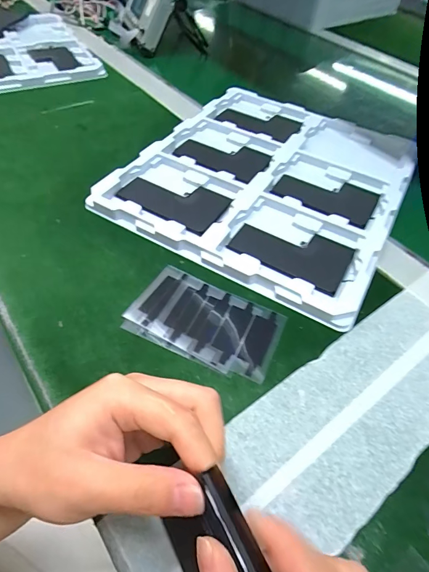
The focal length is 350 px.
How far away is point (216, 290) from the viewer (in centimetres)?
29.9

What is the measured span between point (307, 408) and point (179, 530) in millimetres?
111

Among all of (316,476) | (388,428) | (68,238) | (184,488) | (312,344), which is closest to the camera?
(184,488)

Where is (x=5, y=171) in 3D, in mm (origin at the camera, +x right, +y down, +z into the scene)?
(-231, -126, 383)

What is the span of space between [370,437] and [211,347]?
12.5 cm

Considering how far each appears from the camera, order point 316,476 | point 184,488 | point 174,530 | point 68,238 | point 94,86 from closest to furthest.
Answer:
point 184,488, point 174,530, point 316,476, point 68,238, point 94,86

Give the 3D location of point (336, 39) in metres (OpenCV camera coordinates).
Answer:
(0.277, -0.559, 0.786)

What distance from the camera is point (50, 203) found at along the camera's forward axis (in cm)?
35.4

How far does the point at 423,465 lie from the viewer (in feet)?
0.736

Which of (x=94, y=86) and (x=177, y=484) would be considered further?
(x=94, y=86)

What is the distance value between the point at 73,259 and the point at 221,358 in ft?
0.534

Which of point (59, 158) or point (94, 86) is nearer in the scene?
point (59, 158)

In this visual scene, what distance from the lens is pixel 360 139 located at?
1.509 ft

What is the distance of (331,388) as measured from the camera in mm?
253

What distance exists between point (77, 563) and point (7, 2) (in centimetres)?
101.4

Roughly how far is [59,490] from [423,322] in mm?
292

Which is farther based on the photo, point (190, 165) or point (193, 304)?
point (190, 165)

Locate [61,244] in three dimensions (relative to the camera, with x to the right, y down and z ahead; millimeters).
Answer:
(-143, -39, 324)

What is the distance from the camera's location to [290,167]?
16.32 inches

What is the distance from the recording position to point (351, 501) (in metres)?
0.210

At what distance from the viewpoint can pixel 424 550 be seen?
0.642 feet

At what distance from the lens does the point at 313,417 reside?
239mm
